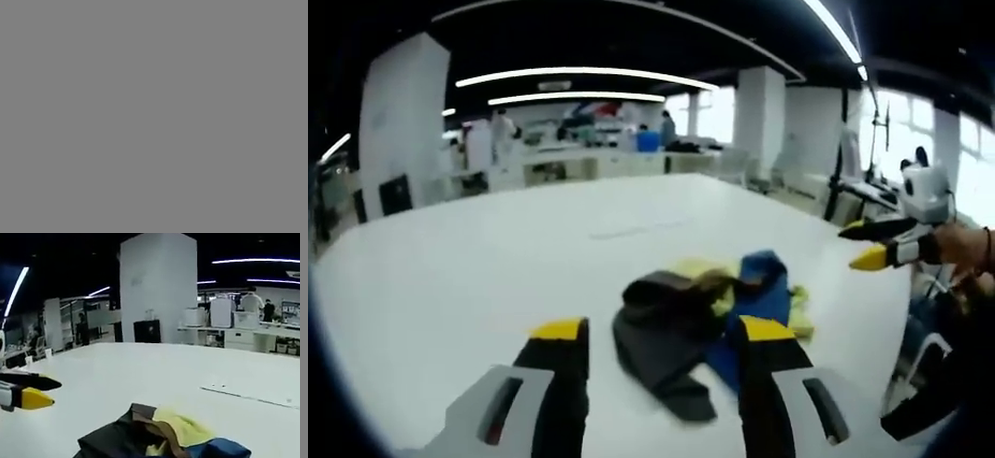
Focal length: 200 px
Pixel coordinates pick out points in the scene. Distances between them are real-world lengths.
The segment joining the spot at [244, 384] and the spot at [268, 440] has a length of 0.3 meters.
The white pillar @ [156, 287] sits 3.0 meters from the camera.
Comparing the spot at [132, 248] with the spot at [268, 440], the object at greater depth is the spot at [132, 248].
